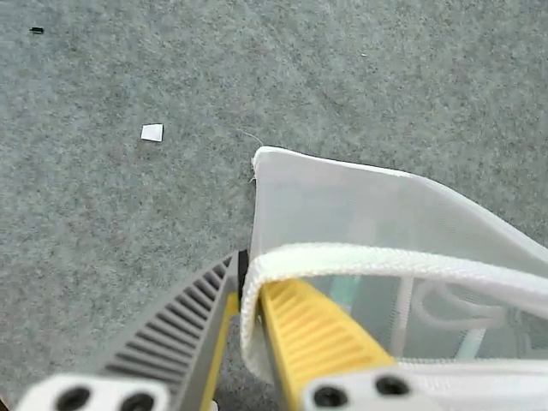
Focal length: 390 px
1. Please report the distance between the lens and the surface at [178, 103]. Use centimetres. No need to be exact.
28 cm.
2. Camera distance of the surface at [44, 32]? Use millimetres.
Around 271 mm.
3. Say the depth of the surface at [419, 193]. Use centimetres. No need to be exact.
Roughly 30 cm from the viewpoint.
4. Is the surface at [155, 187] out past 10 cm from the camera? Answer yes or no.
Yes
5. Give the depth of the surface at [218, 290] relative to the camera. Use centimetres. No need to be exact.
11 cm.
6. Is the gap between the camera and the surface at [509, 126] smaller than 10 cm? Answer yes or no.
No
